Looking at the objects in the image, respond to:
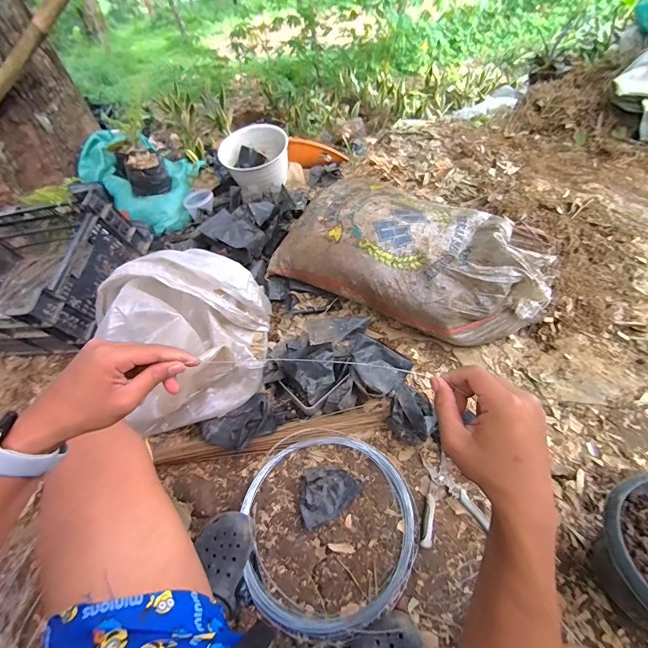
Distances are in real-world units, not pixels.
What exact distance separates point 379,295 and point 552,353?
51.2 cm

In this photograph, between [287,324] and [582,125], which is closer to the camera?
[287,324]

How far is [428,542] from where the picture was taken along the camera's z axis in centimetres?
69.9

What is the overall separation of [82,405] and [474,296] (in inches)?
33.20

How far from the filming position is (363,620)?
0.634m

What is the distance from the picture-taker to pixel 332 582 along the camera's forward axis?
0.680 metres

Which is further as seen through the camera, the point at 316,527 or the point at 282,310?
the point at 282,310

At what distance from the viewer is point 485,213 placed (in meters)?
1.065

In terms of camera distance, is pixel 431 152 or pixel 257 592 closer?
pixel 257 592

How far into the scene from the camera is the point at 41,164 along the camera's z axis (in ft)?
4.577

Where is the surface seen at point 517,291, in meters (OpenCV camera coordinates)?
(0.504, -0.085, 0.930)

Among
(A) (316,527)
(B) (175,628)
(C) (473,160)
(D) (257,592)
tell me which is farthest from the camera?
(C) (473,160)

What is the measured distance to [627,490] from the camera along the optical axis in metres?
0.598

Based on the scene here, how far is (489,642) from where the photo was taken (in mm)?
295

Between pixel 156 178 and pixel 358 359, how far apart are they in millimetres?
1146

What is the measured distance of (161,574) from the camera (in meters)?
0.473

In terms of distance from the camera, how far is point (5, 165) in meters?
1.349

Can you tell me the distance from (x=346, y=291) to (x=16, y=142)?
1375 millimetres

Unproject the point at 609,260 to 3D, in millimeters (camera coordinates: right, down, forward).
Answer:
(894, -199, 1118)

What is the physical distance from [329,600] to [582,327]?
37.64 inches

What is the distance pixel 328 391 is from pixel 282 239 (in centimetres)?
48.8

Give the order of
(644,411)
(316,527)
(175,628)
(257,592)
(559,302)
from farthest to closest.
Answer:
(559,302) → (644,411) → (316,527) → (257,592) → (175,628)

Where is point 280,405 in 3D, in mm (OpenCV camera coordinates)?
(-109, 203, 892)
